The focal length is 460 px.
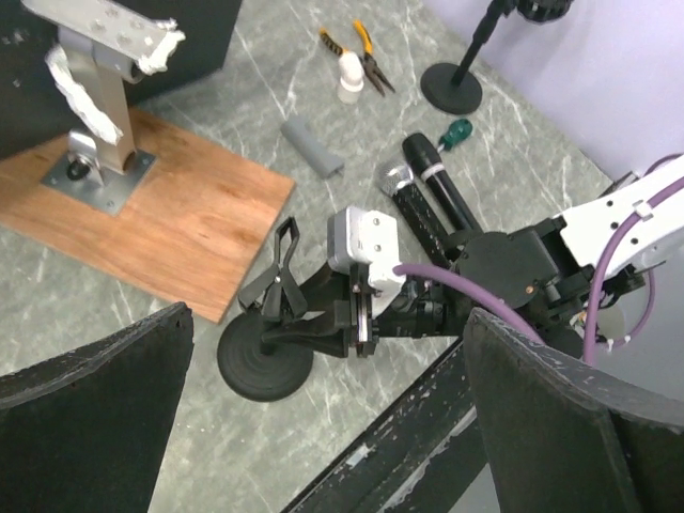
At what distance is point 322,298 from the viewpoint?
0.400m

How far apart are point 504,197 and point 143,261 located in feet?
1.739

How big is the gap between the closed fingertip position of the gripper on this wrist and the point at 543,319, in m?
0.272

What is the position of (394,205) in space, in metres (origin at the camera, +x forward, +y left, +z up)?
(0.668, -0.077, 0.073)

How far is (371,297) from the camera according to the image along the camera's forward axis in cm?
33.9

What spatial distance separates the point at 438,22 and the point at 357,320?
0.735 m

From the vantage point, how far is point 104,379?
94 mm

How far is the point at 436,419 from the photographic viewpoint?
0.549m

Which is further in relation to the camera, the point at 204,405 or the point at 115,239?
the point at 115,239

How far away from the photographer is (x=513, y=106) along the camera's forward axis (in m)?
0.813

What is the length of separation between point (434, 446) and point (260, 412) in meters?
0.206

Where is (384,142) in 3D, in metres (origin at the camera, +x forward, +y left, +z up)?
(0.714, -0.066, 0.176)

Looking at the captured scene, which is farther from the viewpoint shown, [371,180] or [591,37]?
[591,37]

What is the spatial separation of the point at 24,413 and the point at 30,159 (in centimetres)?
61.0

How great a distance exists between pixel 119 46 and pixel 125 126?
0.147 meters

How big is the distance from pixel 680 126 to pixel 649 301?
28.2cm

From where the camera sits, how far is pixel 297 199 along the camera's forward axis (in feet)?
2.093

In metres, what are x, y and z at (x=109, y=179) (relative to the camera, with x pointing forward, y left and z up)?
(0.572, 0.287, 0.096)

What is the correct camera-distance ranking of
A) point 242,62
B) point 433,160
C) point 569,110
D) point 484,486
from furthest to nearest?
point 569,110 → point 242,62 → point 433,160 → point 484,486

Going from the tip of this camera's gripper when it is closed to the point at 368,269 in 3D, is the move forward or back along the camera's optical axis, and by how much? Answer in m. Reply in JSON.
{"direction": "forward", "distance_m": 0.153}

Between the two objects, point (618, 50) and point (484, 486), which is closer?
point (484, 486)

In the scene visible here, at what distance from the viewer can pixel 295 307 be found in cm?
38.5

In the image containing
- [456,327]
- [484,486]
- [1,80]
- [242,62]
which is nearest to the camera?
[456,327]

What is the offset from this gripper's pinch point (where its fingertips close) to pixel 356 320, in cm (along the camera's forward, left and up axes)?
(19.3, -1.5, -2.9)

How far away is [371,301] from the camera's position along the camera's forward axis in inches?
13.39

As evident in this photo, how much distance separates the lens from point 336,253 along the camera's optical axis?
12.05 inches

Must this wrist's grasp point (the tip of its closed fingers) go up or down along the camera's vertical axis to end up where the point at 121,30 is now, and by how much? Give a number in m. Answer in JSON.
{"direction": "up", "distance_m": 0.192}
